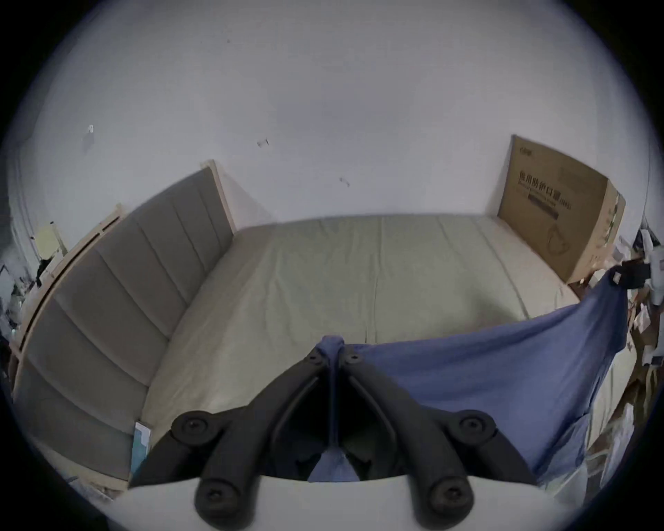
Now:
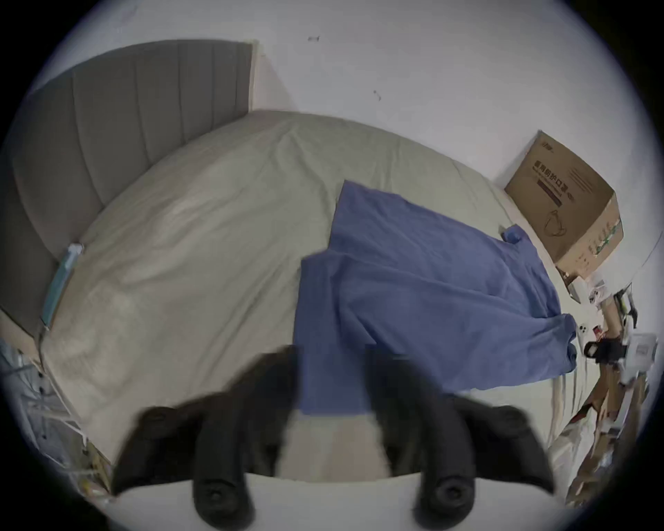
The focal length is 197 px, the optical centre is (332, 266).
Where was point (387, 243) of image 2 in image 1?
hidden
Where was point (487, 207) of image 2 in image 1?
[479, 277]
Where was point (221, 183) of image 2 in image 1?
[235, 372]
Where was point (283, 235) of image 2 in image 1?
hidden
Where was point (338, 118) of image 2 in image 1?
[316, 219]
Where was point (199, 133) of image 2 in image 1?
[197, 287]
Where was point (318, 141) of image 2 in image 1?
[301, 281]
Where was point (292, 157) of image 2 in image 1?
[282, 322]
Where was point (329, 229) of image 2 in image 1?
hidden
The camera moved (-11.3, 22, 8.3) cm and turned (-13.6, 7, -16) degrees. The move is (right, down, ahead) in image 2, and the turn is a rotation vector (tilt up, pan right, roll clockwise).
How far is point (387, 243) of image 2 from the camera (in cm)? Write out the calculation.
Same point in image 1: hidden, so can't triangulate
Depth by eye ≈ 26.8 cm
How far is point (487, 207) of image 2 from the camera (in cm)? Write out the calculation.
Same point in image 1: (479, 277)
Lens distortion: too large to triangulate
Depth by eye ≈ 49.7 cm
